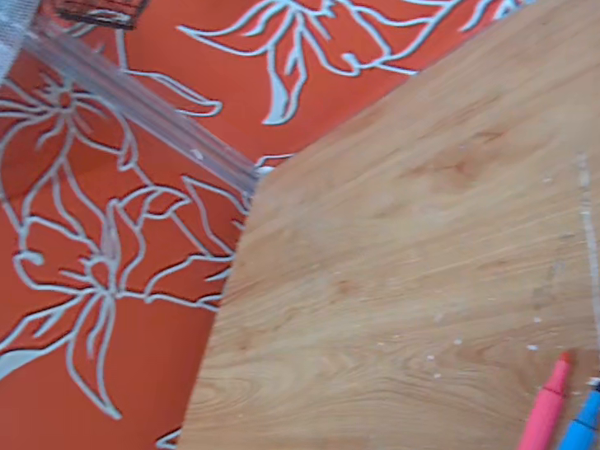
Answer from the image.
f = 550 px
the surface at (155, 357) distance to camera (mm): 779
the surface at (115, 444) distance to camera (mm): 713
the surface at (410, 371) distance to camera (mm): 428
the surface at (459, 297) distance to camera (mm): 423
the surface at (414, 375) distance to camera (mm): 421
